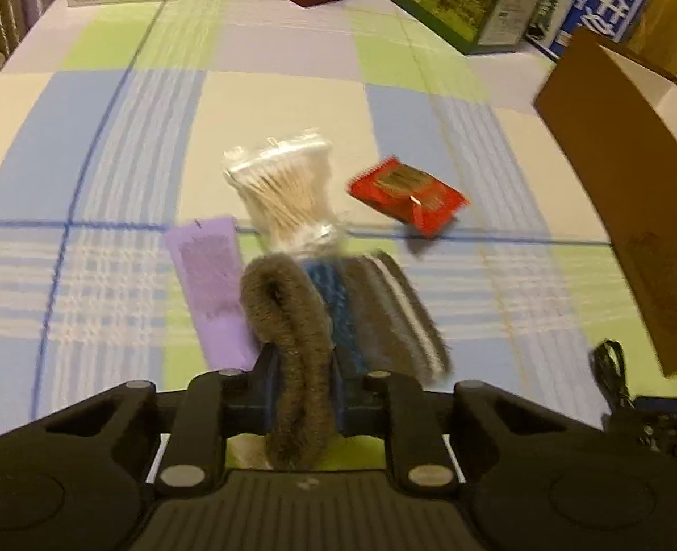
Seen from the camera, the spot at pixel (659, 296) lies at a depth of 296 millimetres.
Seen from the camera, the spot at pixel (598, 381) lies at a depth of 269 millimetres.
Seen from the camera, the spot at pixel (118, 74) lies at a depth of 306 millimetres.
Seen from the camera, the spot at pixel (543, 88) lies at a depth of 415 millimetres.
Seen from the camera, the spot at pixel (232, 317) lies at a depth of 204 millimetres.
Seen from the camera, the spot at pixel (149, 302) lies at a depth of 221 millimetres.
